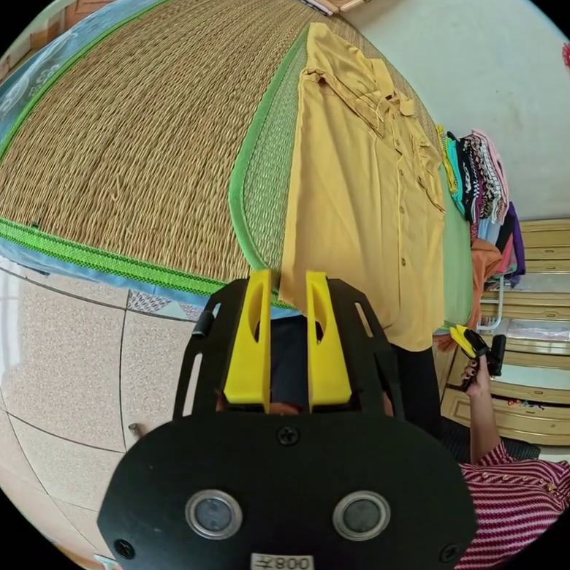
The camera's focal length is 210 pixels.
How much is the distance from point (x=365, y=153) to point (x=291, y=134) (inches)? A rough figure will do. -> It comes to 7 in.
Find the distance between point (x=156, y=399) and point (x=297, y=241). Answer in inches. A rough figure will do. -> I get 32 in.
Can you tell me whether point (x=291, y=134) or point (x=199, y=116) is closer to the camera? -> point (x=199, y=116)
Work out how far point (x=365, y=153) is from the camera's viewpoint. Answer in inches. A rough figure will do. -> About 12 in from the camera.
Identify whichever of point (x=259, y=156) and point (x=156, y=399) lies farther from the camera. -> It would be point (x=156, y=399).
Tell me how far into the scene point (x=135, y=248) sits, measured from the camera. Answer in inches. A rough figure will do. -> Its depth is about 6 in.
